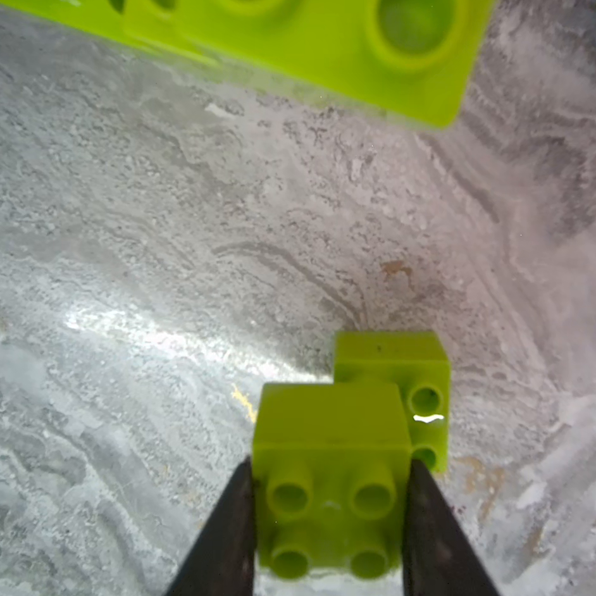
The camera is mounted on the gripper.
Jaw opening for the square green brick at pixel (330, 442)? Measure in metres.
0.031 m
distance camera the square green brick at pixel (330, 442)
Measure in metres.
0.086 m
